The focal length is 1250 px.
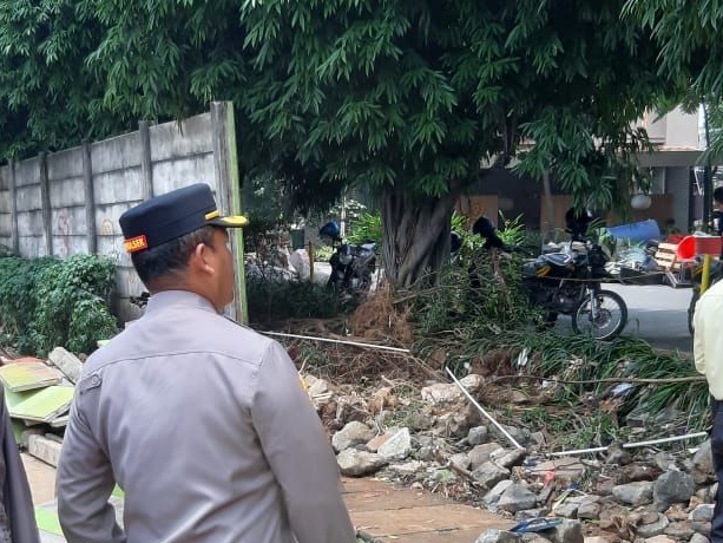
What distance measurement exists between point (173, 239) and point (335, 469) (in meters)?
0.59

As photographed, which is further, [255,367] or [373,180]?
[373,180]

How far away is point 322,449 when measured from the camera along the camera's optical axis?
2522 millimetres

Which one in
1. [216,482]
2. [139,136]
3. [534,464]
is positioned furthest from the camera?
[139,136]

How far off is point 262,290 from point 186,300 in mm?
12253

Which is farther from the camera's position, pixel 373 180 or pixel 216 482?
pixel 373 180

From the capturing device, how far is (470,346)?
10.5 m

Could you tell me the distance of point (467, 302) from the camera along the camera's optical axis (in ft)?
36.4

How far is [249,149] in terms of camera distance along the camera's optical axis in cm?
1312

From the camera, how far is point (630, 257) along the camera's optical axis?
26567mm

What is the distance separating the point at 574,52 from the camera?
1057 centimetres

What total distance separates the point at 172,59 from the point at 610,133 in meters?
4.12

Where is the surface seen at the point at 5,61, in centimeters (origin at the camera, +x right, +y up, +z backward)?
(-460, 268, -1620)

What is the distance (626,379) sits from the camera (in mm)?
8933

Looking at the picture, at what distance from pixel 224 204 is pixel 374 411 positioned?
313 cm

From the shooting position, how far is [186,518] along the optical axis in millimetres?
2485

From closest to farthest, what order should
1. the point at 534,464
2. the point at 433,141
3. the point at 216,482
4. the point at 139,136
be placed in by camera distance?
the point at 216,482 → the point at 534,464 → the point at 433,141 → the point at 139,136

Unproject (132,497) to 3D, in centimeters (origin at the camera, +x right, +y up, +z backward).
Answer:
(-48, -47, -254)

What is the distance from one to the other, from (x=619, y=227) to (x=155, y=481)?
1427cm

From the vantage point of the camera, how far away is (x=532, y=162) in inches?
428

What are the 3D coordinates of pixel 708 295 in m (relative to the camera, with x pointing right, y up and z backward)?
(1.39, -0.10, -5.09)

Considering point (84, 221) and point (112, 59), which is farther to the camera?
point (84, 221)

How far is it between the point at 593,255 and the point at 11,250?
10.4 metres
